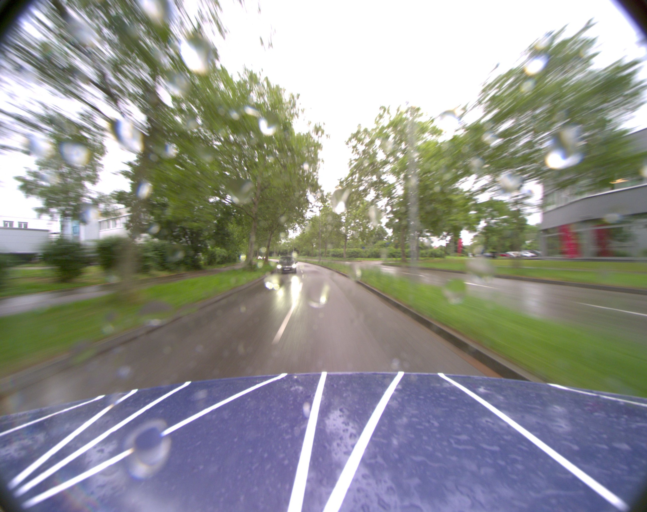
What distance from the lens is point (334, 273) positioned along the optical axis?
2114cm

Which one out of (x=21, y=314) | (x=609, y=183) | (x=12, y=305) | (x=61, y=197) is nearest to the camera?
(x=21, y=314)

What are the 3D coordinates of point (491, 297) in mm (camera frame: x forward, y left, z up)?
(8538, -6265, -1441)

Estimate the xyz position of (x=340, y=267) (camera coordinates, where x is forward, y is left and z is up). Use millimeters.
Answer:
(22964, -1608, -857)

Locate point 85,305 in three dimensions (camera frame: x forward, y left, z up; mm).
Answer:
(7195, 7585, -1477)

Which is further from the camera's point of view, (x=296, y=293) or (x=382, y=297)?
(x=296, y=293)

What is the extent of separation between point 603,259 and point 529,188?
10908 mm

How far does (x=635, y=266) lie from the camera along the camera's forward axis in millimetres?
13887

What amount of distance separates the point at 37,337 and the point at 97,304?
102 inches

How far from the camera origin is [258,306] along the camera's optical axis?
8047mm

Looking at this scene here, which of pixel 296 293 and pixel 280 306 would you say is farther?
pixel 296 293

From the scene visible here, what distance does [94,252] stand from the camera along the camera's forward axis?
13799 mm

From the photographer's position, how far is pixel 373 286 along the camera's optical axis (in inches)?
384

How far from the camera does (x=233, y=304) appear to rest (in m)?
8.40

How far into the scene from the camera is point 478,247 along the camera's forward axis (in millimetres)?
66642

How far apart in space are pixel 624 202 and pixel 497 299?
16.3 meters

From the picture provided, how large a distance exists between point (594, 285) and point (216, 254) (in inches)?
1347

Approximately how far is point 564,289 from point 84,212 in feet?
132

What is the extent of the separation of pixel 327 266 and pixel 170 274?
16.3 m

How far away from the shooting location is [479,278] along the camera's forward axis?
46.3 feet

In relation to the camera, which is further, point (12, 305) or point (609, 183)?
point (609, 183)

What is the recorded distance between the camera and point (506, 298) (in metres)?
8.18

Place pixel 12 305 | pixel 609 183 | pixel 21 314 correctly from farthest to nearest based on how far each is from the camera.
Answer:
pixel 609 183 > pixel 12 305 > pixel 21 314
